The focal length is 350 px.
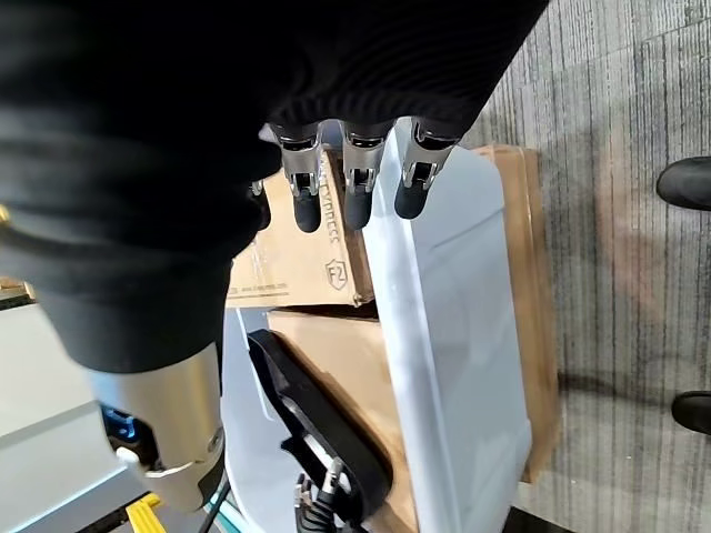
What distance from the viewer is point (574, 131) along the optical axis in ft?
1.636

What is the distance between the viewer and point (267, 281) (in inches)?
15.80

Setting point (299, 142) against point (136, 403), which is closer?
point (136, 403)

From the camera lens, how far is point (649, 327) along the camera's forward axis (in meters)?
0.502

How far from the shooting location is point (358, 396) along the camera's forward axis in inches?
15.47

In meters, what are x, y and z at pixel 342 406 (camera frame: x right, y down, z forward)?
(0.005, 0.148, 0.419)

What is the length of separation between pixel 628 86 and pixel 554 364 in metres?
0.418

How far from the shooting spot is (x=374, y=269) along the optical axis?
0.765 feet

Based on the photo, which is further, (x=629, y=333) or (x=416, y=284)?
(x=629, y=333)

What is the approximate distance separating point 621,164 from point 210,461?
608mm

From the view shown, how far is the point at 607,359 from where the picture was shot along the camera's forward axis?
54.7 centimetres

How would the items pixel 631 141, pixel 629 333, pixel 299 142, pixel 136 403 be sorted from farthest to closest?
pixel 629 333, pixel 631 141, pixel 299 142, pixel 136 403

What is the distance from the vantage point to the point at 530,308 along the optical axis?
51.0 centimetres

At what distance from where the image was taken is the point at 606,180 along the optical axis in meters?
0.491

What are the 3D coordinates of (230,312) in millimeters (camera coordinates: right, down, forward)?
(-165, 45, 535)

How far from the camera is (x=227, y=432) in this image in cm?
53.1

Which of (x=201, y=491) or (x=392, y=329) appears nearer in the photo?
(x=201, y=491)

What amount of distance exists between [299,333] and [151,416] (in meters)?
0.377

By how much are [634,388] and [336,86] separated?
0.678 metres

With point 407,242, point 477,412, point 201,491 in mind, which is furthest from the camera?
point 477,412

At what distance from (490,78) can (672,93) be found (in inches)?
22.06

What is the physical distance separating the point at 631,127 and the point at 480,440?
45.0cm

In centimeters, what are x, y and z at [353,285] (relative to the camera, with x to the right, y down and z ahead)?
(1.4, 0.2, 31.3)
